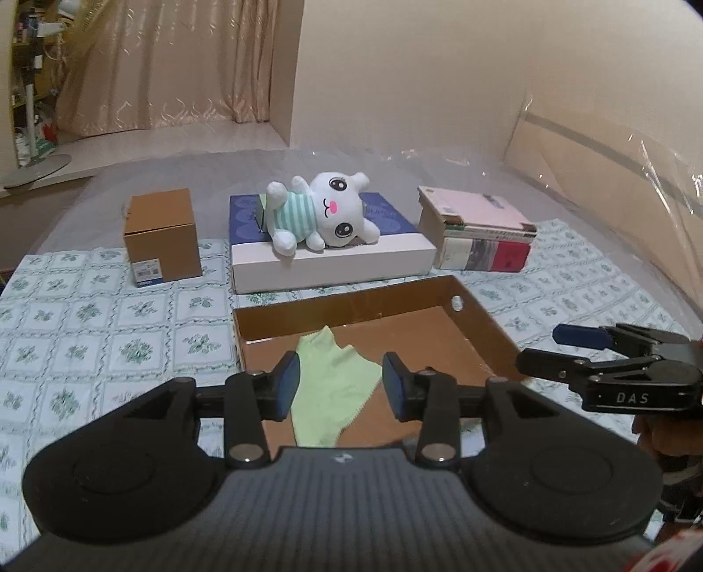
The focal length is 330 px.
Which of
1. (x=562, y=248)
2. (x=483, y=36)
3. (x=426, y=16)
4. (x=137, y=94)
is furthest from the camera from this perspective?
(x=137, y=94)

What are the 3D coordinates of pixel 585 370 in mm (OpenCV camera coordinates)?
(145, 54, 150)

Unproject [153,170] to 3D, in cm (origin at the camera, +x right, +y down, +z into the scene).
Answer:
(-61.9, -35.4, 90.4)

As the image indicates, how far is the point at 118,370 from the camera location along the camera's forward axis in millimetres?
338

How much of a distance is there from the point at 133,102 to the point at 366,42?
134.7cm

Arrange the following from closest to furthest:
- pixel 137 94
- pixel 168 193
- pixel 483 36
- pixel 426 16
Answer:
pixel 168 193, pixel 426 16, pixel 483 36, pixel 137 94

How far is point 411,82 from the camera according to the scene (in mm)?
1218

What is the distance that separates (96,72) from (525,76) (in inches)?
94.78

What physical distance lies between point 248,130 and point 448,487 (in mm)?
1713

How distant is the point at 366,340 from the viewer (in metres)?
0.448

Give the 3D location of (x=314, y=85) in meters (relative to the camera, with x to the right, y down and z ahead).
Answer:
(-0.111, -0.751, 1.118)

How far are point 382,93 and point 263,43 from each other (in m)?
0.821

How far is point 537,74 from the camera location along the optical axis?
1.290m

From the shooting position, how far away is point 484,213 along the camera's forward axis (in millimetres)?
633

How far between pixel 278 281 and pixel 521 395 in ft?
1.476

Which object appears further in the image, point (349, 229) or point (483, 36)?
point (483, 36)

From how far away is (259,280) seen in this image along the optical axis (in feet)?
1.614

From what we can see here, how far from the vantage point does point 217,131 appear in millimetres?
1448

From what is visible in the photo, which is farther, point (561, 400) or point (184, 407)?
point (561, 400)

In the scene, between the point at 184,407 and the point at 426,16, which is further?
the point at 426,16

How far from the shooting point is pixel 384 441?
326 mm

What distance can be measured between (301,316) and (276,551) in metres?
0.389

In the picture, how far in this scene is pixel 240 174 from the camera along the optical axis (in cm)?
90.6
